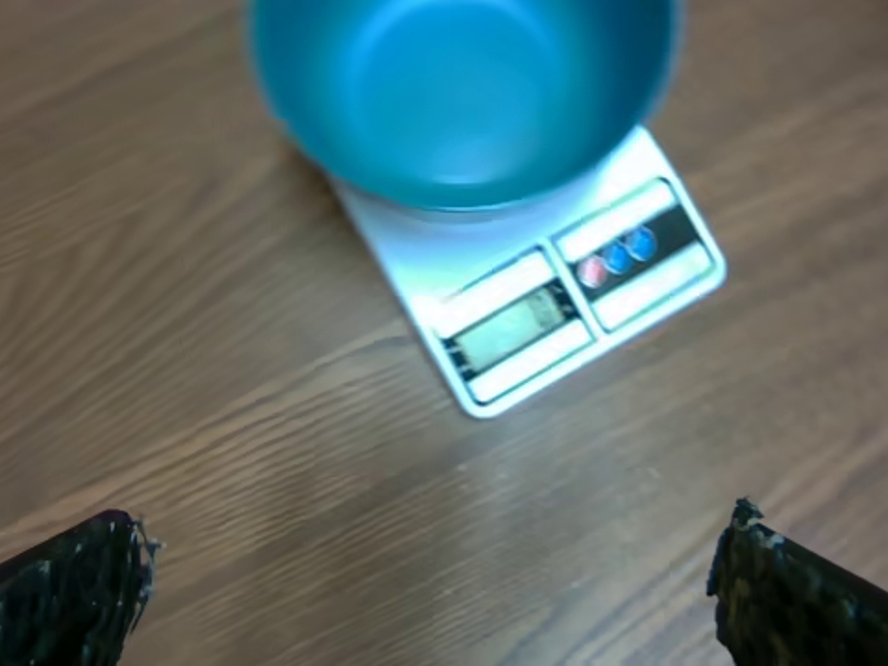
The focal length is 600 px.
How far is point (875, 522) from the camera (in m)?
0.298
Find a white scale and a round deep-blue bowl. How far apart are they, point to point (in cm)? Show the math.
White scale: at (537, 280), depth ≈ 29.8 cm
Round deep-blue bowl: at (456, 102), depth ≈ 29.4 cm
Gap in the image plane ≈ 9.6 cm
Depth gap = 29.8 − 29.4 = 0.4 cm
Distance = √(gap in the image plane² + depth gap²) = √(9.6² + 0.4²) = 9.6 cm
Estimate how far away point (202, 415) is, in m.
0.311
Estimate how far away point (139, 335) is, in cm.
31.8
